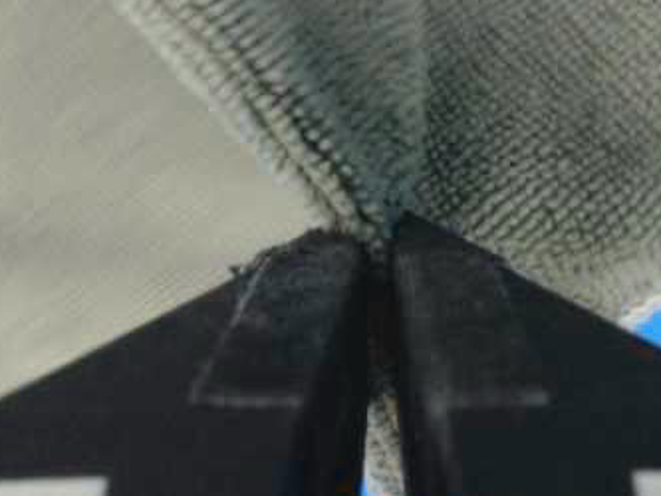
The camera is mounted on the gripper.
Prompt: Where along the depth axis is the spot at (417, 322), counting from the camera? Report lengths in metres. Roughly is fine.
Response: 0.11m

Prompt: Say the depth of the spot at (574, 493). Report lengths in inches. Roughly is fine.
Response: 3in

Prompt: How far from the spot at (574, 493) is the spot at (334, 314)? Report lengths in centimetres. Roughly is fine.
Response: 4cm

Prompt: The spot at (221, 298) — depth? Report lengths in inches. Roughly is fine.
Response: 5in

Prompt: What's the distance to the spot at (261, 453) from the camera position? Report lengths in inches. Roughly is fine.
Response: 3in

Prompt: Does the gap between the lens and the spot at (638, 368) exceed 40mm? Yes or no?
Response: yes

